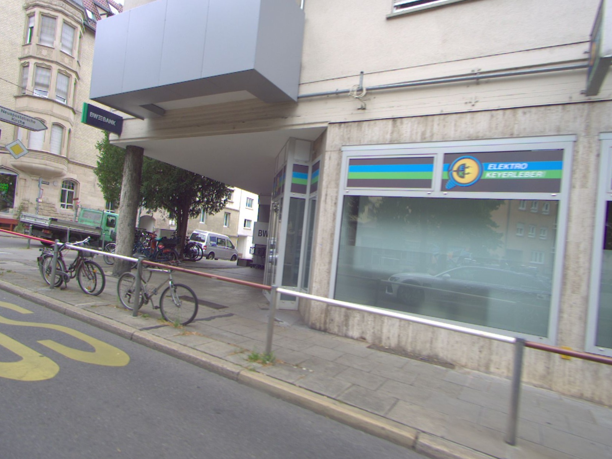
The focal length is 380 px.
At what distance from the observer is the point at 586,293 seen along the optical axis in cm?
481

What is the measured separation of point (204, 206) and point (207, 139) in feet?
28.4

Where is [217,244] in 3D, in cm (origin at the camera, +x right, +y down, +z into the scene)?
(-678, 109, 2848)

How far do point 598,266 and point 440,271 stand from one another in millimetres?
1848

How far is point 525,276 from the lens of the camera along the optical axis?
5164 mm

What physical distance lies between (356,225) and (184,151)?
5.18 m

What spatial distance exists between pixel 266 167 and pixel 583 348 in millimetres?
8200

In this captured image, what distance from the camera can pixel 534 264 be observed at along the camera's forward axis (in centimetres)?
551

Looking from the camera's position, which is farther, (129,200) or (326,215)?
(129,200)

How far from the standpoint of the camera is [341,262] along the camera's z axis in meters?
6.53

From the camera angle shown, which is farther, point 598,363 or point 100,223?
point 100,223

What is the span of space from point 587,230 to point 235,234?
152 ft

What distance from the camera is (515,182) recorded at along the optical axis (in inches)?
208

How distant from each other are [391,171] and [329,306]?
93.6 inches

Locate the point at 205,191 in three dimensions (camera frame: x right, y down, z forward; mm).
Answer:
(-4126, -1515, 15410)

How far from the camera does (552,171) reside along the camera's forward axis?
509 cm

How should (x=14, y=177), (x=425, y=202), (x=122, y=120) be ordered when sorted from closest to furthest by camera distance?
(x=425, y=202), (x=122, y=120), (x=14, y=177)

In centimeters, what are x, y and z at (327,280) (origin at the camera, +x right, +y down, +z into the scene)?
(37, 85, 649)

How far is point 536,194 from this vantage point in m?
5.14

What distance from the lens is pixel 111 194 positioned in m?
14.4

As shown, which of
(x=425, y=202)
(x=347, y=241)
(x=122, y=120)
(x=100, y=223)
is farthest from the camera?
(x=100, y=223)

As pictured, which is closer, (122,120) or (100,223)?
(122,120)

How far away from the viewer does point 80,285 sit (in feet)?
23.0
